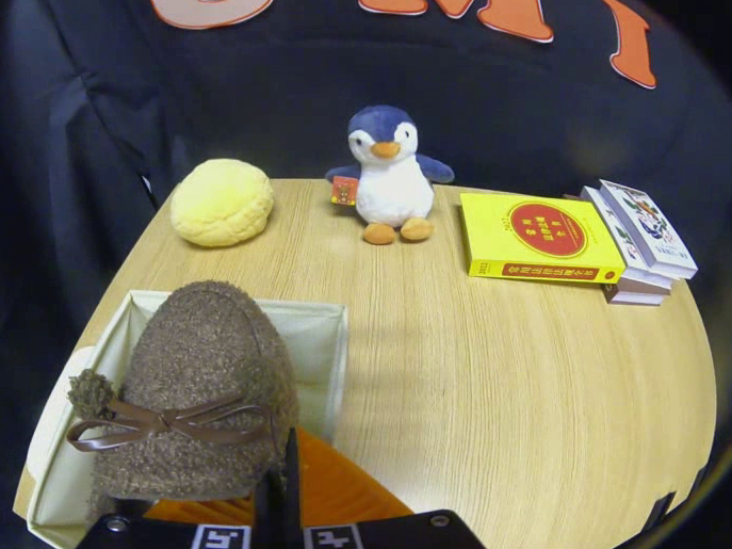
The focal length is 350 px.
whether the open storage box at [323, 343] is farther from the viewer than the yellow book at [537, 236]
Nope.
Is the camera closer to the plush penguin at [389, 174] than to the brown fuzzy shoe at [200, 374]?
Nope.
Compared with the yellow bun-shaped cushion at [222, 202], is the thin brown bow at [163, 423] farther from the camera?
Nope.
